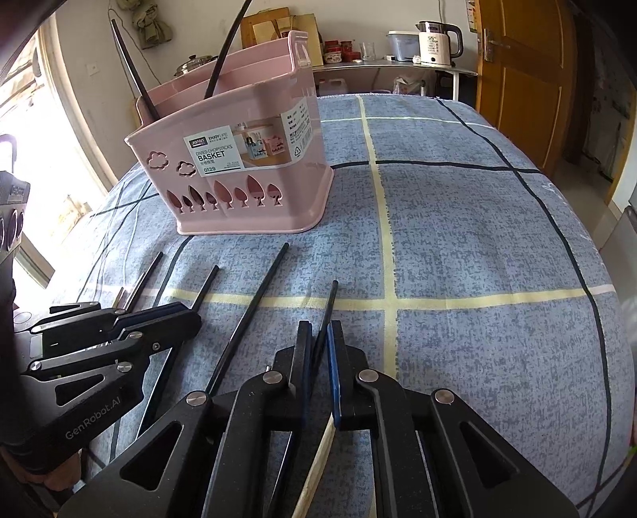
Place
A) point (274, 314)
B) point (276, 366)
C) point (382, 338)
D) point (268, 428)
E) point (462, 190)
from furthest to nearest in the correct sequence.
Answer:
point (462, 190) > point (274, 314) > point (382, 338) > point (276, 366) > point (268, 428)

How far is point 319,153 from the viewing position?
0.191 m

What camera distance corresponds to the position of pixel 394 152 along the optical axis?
230 mm

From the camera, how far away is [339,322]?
0.386 feet

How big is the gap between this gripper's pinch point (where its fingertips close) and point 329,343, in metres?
0.027

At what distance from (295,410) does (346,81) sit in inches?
61.17

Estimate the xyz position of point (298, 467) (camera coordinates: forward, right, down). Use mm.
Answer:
(85, -8, 92)

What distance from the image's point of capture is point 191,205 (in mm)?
187

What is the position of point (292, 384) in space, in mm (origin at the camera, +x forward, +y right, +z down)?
(76, -8, 40)

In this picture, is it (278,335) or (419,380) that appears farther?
(278,335)

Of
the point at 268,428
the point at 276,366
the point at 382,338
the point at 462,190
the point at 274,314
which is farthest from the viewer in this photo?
the point at 462,190

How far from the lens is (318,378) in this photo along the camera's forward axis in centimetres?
11.2

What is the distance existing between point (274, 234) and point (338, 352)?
0.116 metres

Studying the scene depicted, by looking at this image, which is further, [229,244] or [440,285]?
[229,244]

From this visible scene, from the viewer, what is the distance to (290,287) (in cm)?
14.8

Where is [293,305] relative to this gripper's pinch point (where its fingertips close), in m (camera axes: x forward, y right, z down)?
(0.011, -0.015, -0.015)

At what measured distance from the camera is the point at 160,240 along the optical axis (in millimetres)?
206

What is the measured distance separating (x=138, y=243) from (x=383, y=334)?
0.837 feet

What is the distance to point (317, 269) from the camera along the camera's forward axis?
152 millimetres

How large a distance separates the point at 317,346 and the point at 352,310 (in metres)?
0.028

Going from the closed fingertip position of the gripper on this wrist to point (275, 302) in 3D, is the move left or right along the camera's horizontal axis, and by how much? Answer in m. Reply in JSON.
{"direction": "left", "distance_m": 0.026}

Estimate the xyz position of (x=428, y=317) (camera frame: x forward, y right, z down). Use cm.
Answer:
(12.0, 6.0, 2.7)

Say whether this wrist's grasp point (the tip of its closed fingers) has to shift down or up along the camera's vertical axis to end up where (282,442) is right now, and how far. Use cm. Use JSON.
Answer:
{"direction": "down", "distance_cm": 4.6}

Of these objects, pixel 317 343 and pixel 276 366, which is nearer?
pixel 276 366

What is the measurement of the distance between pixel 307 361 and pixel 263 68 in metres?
0.178

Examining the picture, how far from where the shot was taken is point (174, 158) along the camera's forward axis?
144 mm

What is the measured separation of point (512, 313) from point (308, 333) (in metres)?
0.118
